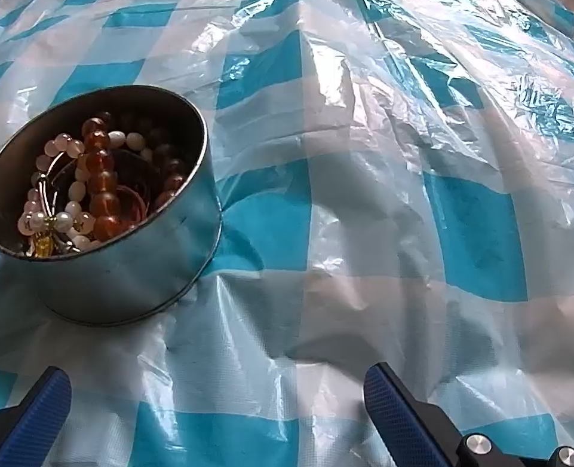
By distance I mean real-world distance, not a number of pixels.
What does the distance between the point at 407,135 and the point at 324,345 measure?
0.348 feet

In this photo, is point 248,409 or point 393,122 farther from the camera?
point 393,122

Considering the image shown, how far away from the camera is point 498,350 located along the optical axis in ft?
0.42

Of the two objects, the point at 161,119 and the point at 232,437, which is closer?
the point at 232,437

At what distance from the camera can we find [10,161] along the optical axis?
12.6 cm

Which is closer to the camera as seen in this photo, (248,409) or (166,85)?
(248,409)

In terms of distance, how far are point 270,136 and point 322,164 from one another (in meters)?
0.03

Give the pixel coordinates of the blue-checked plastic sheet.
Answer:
[395, 227]

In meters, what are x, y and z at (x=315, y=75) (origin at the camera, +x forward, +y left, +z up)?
(0.181, -0.018, 0.083)

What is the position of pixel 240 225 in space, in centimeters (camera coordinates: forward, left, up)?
(15.0, 1.9, 0.3)

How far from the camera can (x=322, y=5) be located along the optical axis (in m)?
0.25

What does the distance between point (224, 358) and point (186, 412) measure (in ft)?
0.08

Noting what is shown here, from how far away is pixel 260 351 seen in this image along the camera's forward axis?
0.402 feet

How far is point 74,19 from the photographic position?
10.16 inches

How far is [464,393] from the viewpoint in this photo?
0.11 m

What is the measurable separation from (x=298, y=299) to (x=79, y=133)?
12.3 cm

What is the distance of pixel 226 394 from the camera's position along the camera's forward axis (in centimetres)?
11.0

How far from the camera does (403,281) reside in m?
0.13
